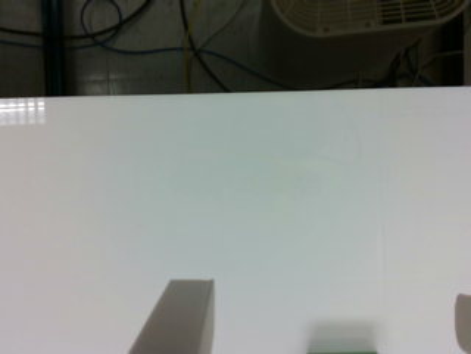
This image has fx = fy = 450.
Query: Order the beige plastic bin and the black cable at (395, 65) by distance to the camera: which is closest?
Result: the beige plastic bin
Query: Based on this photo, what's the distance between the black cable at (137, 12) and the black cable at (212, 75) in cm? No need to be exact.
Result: 28 cm
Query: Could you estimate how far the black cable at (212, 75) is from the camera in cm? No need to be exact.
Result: 131 cm
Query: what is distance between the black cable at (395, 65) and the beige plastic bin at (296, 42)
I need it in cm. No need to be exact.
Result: 51 cm
